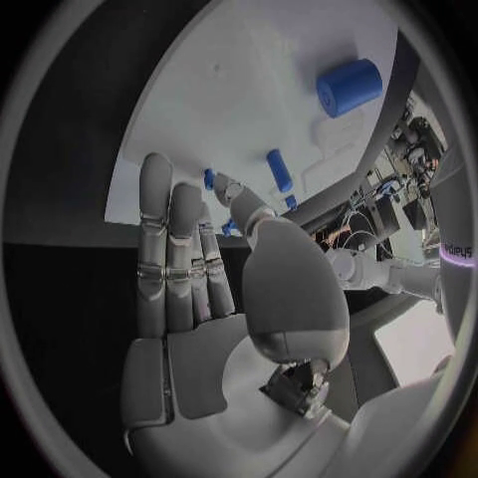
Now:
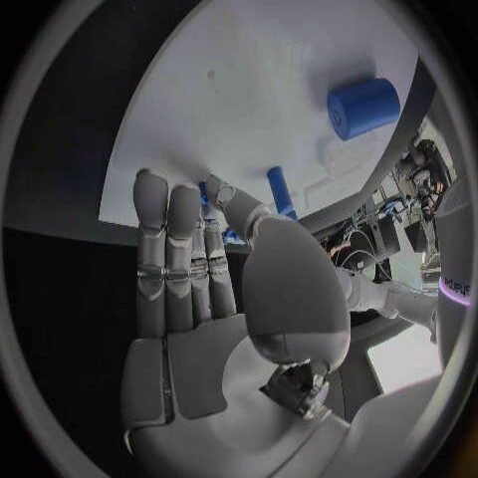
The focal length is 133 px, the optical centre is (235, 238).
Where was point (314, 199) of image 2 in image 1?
[311, 182]
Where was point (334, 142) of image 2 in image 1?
[325, 122]
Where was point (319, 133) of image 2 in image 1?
[311, 116]
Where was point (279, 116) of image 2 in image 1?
[274, 102]
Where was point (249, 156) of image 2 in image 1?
[249, 142]
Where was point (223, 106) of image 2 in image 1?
[225, 96]
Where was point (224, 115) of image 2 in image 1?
[226, 104]
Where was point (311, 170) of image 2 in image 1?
[306, 152]
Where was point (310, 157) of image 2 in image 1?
[304, 139]
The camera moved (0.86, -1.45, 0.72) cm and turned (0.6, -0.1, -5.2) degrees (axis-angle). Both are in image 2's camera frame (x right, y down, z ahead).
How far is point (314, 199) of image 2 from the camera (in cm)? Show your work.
Match in image 1: (311, 182)
Lens distortion: too large to triangulate
Depth by eye ≈ 24.5 cm
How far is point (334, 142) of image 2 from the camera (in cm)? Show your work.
Match in image 1: (325, 122)
Lens distortion: too large to triangulate
Depth by eye ≈ 11.6 cm
